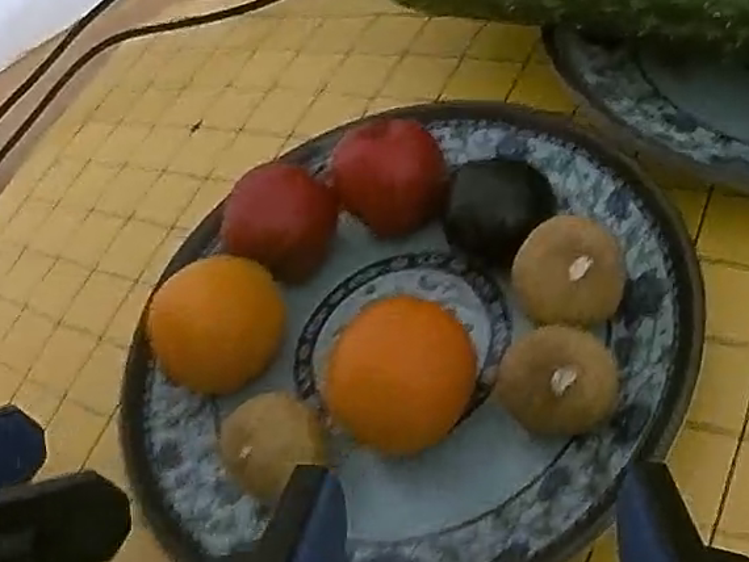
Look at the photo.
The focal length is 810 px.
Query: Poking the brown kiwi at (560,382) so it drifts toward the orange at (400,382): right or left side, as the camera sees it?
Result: right
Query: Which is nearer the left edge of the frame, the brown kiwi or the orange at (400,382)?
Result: the orange
